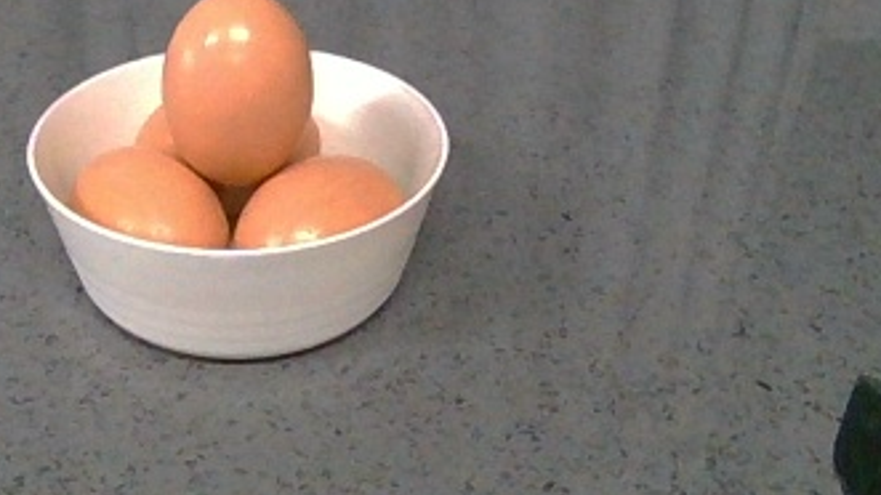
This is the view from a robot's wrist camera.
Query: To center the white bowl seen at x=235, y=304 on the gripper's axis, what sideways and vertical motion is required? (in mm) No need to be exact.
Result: 26 to the left and 97 down
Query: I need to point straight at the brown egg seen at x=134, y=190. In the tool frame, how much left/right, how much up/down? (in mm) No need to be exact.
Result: 55 to the left and 80 down
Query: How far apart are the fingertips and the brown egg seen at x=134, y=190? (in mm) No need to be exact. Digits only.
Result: 197
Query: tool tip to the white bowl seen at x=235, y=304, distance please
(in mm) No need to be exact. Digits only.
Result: 175
